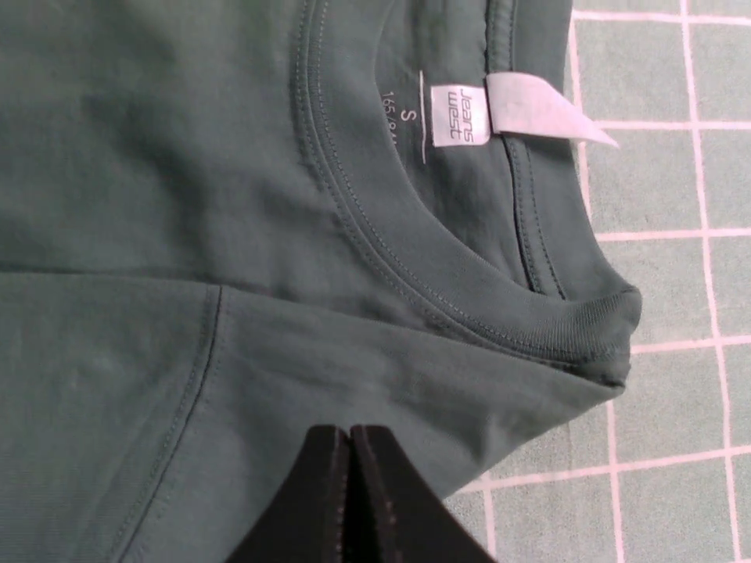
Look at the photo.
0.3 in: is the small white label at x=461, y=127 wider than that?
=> Yep
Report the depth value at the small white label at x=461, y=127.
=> Somewhere near 9.2 in.
